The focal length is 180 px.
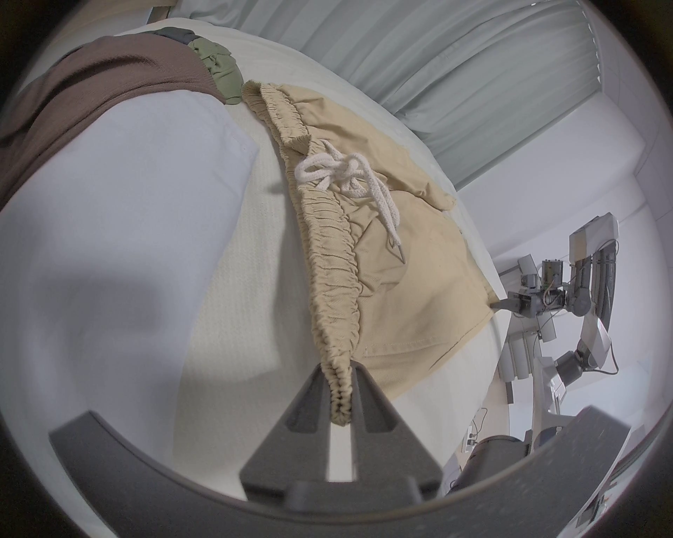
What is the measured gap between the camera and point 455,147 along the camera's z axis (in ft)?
4.16

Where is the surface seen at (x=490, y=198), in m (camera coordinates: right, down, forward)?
(1.665, -0.770, 1.515)

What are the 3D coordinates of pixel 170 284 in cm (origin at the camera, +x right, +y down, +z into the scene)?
(-6.6, 0.6, 5.6)

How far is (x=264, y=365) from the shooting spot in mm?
79

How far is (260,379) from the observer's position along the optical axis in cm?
7.5

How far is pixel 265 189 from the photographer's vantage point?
126 millimetres

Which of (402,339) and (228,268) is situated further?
(402,339)

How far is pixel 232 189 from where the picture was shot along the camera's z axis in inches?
3.82

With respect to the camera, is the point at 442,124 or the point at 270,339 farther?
the point at 442,124

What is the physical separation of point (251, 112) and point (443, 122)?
5.315ft

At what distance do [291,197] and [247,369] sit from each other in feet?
0.39

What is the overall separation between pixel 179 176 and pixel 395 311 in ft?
0.51

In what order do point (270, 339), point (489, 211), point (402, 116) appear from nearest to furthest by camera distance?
point (270, 339), point (402, 116), point (489, 211)

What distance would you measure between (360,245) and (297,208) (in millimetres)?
49

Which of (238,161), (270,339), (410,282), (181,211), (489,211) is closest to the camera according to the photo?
(181,211)

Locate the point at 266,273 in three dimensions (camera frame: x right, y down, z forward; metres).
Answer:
(-0.040, 0.002, 0.101)

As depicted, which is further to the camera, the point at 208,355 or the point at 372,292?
the point at 372,292

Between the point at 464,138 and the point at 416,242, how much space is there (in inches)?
71.87

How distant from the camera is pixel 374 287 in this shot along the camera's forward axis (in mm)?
115

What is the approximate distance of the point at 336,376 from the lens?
71 millimetres

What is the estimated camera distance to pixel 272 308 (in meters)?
0.09

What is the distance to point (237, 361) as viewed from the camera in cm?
7.2

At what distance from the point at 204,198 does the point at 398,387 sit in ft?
0.54
